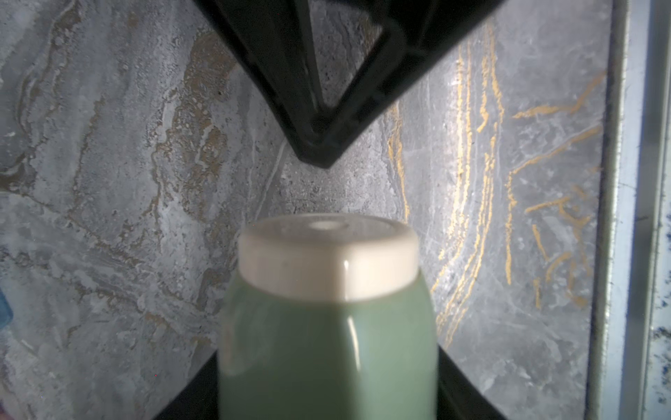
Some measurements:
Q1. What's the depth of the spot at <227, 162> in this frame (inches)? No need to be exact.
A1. 5 in.

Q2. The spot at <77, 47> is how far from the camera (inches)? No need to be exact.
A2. 5 in.

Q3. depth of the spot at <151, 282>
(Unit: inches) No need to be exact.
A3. 6 in.

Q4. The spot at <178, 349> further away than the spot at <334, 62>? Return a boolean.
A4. True

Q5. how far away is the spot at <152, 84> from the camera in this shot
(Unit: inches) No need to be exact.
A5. 5 in.

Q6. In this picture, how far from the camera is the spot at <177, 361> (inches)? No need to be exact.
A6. 6 in.

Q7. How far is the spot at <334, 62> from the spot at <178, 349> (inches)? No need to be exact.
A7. 7 in.

